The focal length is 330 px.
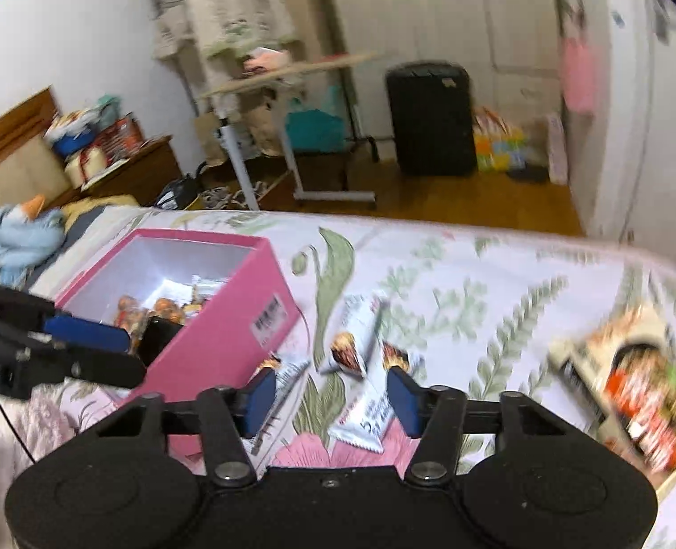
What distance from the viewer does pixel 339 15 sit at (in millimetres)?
1262

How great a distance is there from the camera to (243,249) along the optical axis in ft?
1.130

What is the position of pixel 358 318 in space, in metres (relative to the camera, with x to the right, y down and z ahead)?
(0.020, 0.043, 0.325)

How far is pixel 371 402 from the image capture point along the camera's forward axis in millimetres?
258

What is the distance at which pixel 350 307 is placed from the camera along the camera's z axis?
0.342m

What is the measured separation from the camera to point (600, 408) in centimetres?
18.2

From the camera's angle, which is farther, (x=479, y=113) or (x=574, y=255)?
(x=479, y=113)

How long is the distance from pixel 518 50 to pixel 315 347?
162.3cm

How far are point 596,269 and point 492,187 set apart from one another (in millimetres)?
1167

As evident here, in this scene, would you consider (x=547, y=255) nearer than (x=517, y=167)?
Yes

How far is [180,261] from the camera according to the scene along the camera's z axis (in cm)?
44.0

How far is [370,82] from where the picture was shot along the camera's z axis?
1.471m

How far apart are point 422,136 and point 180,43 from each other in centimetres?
139.0

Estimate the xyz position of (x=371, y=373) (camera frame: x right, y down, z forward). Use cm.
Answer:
(2.9, 8.5, 28.0)

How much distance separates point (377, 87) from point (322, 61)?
707mm

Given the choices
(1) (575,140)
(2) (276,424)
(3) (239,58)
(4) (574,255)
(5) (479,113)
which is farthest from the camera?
(5) (479,113)

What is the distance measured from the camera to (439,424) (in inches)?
2.89
